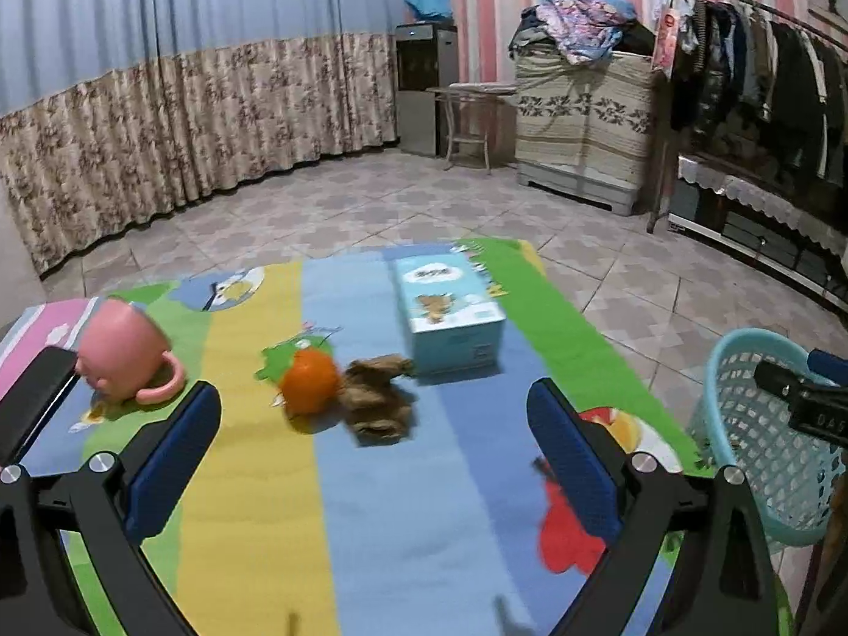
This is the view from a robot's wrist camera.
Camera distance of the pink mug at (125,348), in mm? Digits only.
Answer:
256
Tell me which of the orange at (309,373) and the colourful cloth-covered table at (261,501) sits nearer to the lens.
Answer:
colourful cloth-covered table
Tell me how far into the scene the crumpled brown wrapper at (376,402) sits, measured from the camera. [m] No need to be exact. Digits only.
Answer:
0.25
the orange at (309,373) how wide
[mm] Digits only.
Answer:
40
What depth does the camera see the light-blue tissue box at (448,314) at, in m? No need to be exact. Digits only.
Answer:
0.28
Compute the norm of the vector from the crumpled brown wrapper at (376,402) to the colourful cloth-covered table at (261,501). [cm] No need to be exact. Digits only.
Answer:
10
